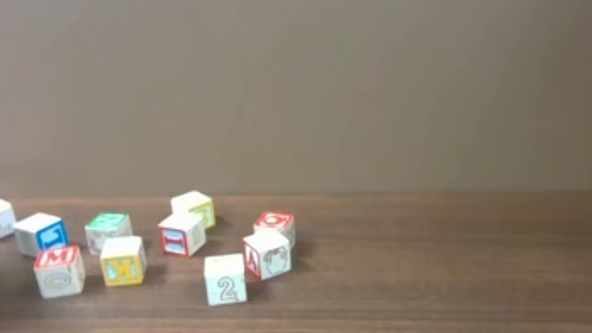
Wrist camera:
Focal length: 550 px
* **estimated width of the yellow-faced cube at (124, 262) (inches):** 1.4
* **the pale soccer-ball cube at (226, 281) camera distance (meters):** 0.432
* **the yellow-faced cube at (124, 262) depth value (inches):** 17.9
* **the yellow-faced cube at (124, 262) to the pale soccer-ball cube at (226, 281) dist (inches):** 3.7
